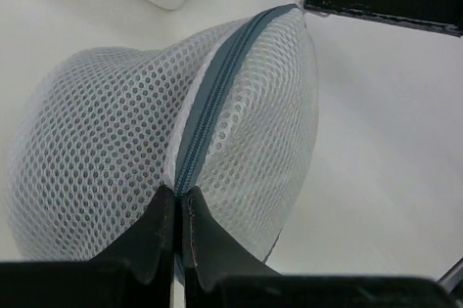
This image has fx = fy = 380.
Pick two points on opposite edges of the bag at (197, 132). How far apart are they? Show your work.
Physical size ≈ 15.7 cm
Opposite edges: (18, 132), (315, 132)
Apparent size = 315 - 18 = 297 px
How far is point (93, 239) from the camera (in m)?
0.162
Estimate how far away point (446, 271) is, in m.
0.369
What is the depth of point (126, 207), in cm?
15.4
